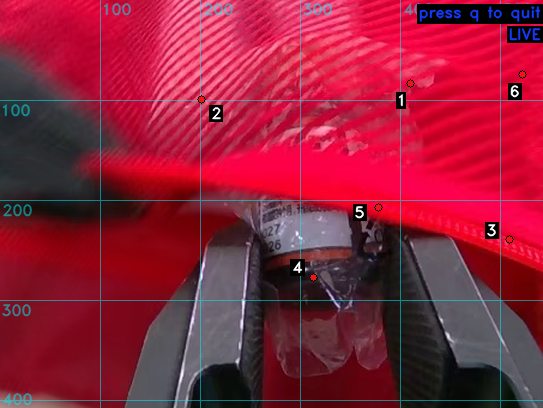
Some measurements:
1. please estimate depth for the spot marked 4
8.1 centimetres
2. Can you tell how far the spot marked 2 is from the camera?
11.5 centimetres
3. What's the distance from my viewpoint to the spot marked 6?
11.7 centimetres
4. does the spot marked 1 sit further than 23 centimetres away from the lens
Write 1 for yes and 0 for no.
0
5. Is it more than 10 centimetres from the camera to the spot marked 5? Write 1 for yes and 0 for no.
0
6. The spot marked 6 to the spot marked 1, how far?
3.5 centimetres
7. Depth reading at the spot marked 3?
8.4 centimetres
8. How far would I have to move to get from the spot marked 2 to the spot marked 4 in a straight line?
5.7 centimetres
